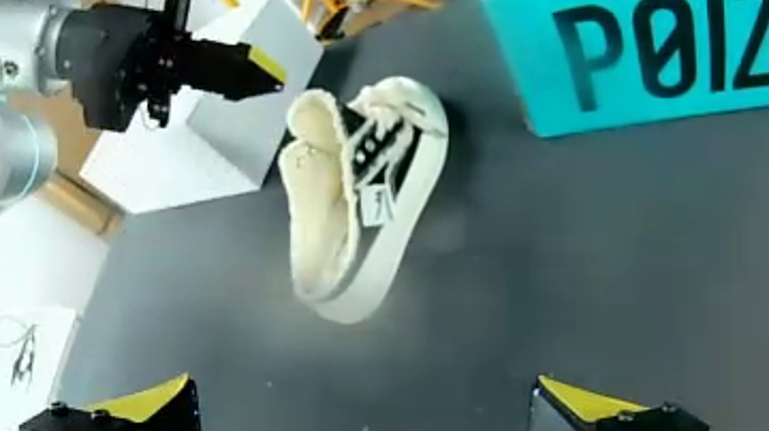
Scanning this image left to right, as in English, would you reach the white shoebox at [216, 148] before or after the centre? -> before
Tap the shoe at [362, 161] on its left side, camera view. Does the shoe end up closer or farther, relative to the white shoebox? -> farther
